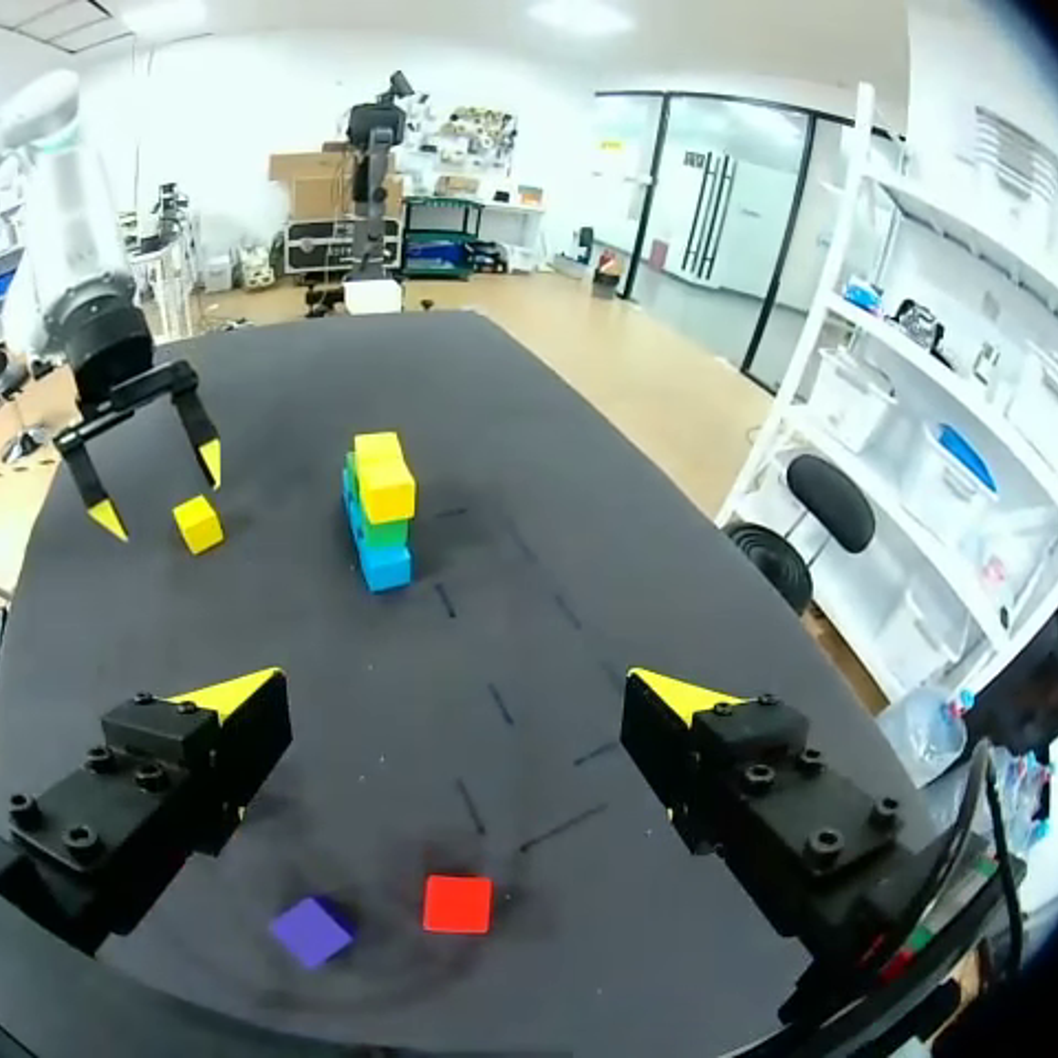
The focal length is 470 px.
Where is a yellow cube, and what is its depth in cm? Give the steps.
Position in the image: (386, 483)
Endpoints: (384, 458), (390, 520)
Size in the image = √((390 − 384)² + (520 − 458)²) = 62 px
Real size ≈ 4.1 cm
Distance = focal length × real size / size in the image = 470 × 4.1 / 62 = 31.1 cm
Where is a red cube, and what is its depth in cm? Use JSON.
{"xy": [455, 902], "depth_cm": 16.2}
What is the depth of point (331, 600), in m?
0.32
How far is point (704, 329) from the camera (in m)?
3.46
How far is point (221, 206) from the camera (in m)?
2.87
